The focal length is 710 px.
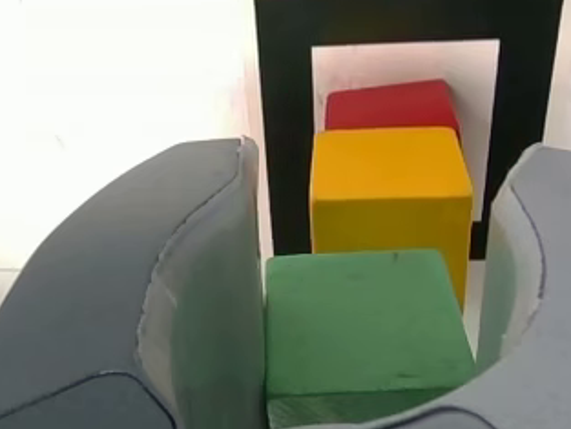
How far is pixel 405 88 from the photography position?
0.790ft

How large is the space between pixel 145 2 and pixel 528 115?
5.34 inches

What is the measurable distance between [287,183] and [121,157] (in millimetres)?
63

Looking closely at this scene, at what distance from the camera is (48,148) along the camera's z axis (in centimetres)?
26.5

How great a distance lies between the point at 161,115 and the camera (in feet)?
0.839

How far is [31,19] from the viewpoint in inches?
9.41

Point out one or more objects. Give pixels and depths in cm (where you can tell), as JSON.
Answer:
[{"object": "yellow cube", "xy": [391, 188], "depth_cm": 18.3}, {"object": "red cube", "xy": [391, 104], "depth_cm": 23.3}, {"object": "green cube", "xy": [369, 336]}]

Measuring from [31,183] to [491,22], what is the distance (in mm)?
178

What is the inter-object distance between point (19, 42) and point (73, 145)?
42 millimetres

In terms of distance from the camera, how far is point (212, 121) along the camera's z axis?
25.6 cm

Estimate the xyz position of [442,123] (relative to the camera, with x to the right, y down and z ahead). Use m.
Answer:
(0.048, -0.028, 0.221)

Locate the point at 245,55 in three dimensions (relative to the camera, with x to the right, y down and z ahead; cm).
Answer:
(-1.4, -5.4, 24.2)

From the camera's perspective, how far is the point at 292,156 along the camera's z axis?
261mm

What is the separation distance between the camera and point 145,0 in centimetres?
23.3

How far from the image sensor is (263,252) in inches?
11.26
